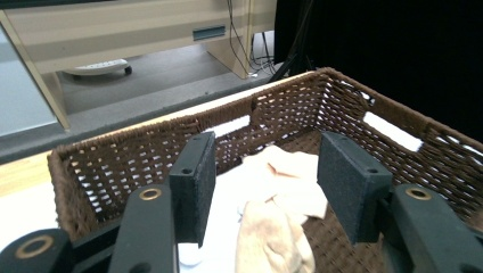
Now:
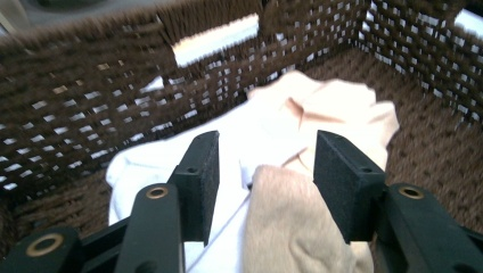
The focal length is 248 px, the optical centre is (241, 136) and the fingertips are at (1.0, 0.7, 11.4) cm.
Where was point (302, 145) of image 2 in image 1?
[274, 191]
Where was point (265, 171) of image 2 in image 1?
[251, 203]
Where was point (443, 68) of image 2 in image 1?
[365, 146]
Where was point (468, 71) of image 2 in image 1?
[377, 149]
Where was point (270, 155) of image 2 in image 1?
[254, 196]
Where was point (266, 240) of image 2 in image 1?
[249, 243]
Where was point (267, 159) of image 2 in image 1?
[251, 198]
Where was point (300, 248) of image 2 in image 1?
[268, 247]
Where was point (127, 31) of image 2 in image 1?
[181, 126]
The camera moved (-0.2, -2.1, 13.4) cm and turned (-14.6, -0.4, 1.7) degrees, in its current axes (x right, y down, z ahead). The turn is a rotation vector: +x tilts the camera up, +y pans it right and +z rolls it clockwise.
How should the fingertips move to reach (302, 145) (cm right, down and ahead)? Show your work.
Same point in image 1: (274, 191)
Lens distortion: small
Without the rotation = (274, 191) rotated by (14.6, 0.4, -1.7) degrees = (276, 126)
Disparity in x = 276 - 302 = -26 px
Pixels from centre = 276 - 241 = 35 px
Depth = (focal length * move right - pixels from centre * move ahead) / disparity = (248 * (-0.2) - 35 * 13.4) / (-26) = (-49.6 - 469) / (-26) = -518.6 / (-26) = 19.9 cm
Right of the camera = (x - centre x) * depth / focal length = (302 - 241) * 19.9 / 248 = 4.9 cm
Down from the camera = (y - centre y) * depth / focal length = (145 - 136) * 19.9 / 248 = 0.7 cm
From the fingertips = (right, down, depth) - fingertips = (4.9, 0.7, 19.9) - (1.0, 0.7, 11.4) = (3.9, 0.0, 8.5) cm
Between the fingers? no
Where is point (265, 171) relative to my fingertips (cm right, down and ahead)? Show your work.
Same point in image 1: (251, 203)
Lens distortion: small
Without the rotation = (251, 203) rotated by (14.6, 0.4, -1.7) degrees = (253, 138)
Disparity in y = 138 - 171 = -33 px
Pixels from centre = 138 - 136 = 2 px
Depth = (focal length * move down - pixels from centre * move ahead) / disparity = (248 * (-2.1) - 2 * 13.4) / (-33) = (-520.8 - 26.8) / (-33) = -547.6 / (-33) = 16.6 cm
Right of the camera = (x - centre x) * depth / focal length = (265 - 241) * 16.6 / 248 = 1.6 cm
Down from the camera = (y - centre y) * depth / focal length = (171 - 136) * 16.6 / 248 = 2.3 cm
From the fingertips = (right, down, depth) - fingertips = (1.6, 2.3, 16.6) - (1.0, 0.7, 11.4) = (0.6, 1.6, 5.2) cm
Between the fingers? no
